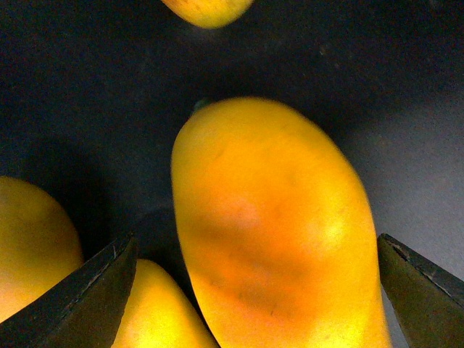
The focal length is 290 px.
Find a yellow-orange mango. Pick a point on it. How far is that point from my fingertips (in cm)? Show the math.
Where the fingertips would meet: at (254, 242), depth ~ 10.0 cm
Yellow-orange mango: at (275, 233), depth ~ 7.4 cm
Ahead = object depth - fingertip depth = 7.4 - 10.0 = -2.6 cm
Right of the fingertips ~ 0.3 cm
Down from the fingertips ~ -0.8 cm
Distance = sqrt(ahead**2 + right**2 + down**2) = sqrt((-2.6)**2 + 0.3**2 + (-0.8)**2) = 2.7 cm
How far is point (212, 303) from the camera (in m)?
0.09
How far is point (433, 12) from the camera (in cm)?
11.3
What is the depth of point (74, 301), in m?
0.07
